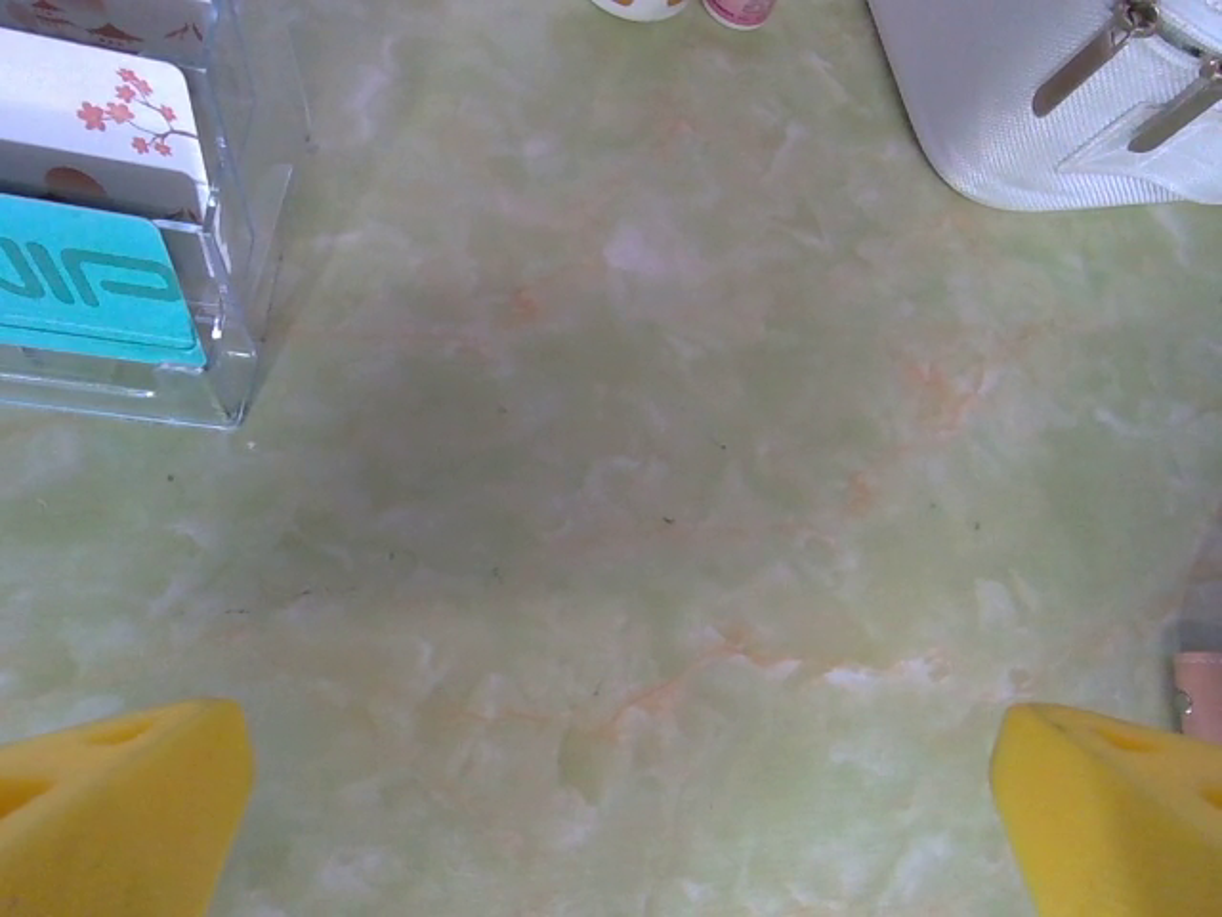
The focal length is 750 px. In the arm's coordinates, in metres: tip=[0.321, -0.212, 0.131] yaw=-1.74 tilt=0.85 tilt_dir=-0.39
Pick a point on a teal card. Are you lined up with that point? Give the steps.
Teal card: at (96, 283)
Going straight down, the gripper lands at: (518, 695)
Error right in the image ≈ -0.110 m
Error up in the image ≈ 0.090 m
Image right, in the arm's axes = (cos(yaw), sin(yaw)) = (cos(-1.74), sin(-1.74)) = (-0.168, -0.986)
Image up, in the arm's axes = (-sin(yaw), cos(yaw)) = (0.986, -0.168)
Move = error right × image right + error up × image up = -0.110 × (-0.168, -0.986) + 0.090 × (0.986, -0.168) = (0.107, 0.093) m
Target = tip + move = (0.321, -0.212) + (0.107, 0.093) = (0.428, -0.119) m
Distance to move = √(0.107² + 0.093²) = 0.142 m
Lined up (within 0.02 m)? 0.142 ≥ 0.02, so no
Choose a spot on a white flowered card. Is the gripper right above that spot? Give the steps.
White flowered card: at (107, 115)
Going straight down, the gripper lands at: (518, 695)
Error right in the image ≈ -0.101 m
Error up in the image ≈ 0.114 m
Image right, in the arm's axes = (cos(yaw), sin(yaw)) = (cos(-1.74), sin(-1.74)) = (-0.168, -0.986)
Image up, in the arm's axes = (-sin(yaw), cos(yaw)) = (0.986, -0.168)
Move = error right × image right + error up × image up = -0.101 × (-0.168, -0.986) + 0.114 × (0.986, -0.168) = (0.129, 0.080) m
Target = tip + move = (0.321, -0.212) + (0.129, 0.080) = (0.450, -0.132) m
Distance to move = √(0.129² + 0.080²) = 0.152 m
Lined up (within 0.02 m)? 0.152 ≥ 0.02, so no
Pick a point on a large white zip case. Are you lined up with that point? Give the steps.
Large white zip case: at (1070, 96)
Going straight down, the gripper lands at: (518, 695)
Error right in the image ≈ 0.152 m
Error up in the image ≈ 0.176 m
Image right, in the arm's axes = (cos(yaw), sin(yaw)) = (cos(-1.74), sin(-1.74)) = (-0.168, -0.986)
Image up, in the arm's axes = (-sin(yaw), cos(yaw)) = (0.986, -0.168)
Move = error right × image right + error up × image up = 0.152 × (-0.168, -0.986) + 0.176 × (0.986, -0.168) = (0.148, -0.179) m
Target = tip + move = (0.321, -0.212) + (0.148, -0.179) = (0.469, -0.391) m
Distance to move = √(0.148² + (-0.179)²) = 0.232 m
Lined up (within 0.02 m)? 0.232 ≥ 0.02, so no
